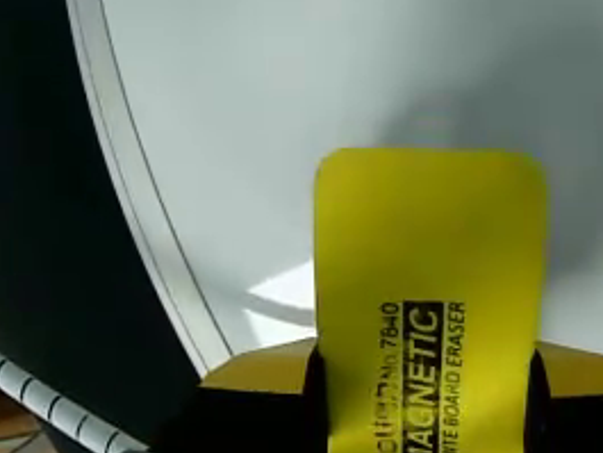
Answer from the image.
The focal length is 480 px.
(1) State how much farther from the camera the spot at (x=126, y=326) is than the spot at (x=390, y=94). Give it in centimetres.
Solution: The distance from the camera to the spot at (x=126, y=326) minus the distance to the spot at (x=390, y=94) comes out to 4 cm.
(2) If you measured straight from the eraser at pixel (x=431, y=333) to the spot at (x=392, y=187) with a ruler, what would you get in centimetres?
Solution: The eraser at pixel (x=431, y=333) and the spot at (x=392, y=187) are 3 cm apart.
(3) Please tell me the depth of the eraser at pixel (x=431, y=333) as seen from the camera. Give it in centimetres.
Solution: In this image, the depth of the eraser at pixel (x=431, y=333) is roughly 9 cm.
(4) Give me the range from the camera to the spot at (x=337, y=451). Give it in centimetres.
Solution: The spot at (x=337, y=451) appears at a camera distance of 10 cm.
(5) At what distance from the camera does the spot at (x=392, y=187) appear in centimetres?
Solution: The photo places the spot at (x=392, y=187) at a depth of 9 cm.
